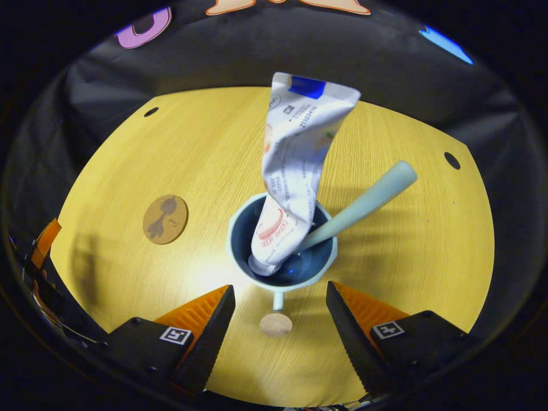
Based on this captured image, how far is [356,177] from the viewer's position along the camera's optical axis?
24.2 cm

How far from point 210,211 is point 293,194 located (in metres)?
0.177

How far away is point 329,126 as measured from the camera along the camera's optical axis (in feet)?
0.214

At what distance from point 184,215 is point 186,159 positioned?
121 mm

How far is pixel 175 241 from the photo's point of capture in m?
0.219

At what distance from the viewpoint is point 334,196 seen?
0.230m

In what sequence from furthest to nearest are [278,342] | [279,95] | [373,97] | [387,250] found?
[373,97] → [387,250] → [278,342] → [279,95]

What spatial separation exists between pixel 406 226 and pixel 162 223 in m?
0.341

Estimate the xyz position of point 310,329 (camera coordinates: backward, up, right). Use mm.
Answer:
(-157, -155, 40)

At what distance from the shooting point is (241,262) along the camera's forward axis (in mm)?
122

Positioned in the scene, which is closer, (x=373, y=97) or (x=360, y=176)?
(x=360, y=176)

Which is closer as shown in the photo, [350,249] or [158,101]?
[350,249]

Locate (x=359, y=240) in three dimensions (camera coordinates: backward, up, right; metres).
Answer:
(-0.200, -0.046, 0.103)

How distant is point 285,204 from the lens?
9.0 centimetres

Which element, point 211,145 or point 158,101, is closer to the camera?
point 211,145

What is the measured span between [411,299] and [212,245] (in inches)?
10.70

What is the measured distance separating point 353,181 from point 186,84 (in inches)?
23.24

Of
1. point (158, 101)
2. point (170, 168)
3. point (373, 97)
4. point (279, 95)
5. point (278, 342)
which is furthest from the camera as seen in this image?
point (158, 101)

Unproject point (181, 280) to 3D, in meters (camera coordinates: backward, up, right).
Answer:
(-0.194, -0.107, -0.119)

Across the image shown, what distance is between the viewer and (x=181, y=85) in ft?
1.357

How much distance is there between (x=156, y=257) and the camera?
0.686ft

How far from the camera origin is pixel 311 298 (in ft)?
0.571

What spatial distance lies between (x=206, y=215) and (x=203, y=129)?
0.700 feet
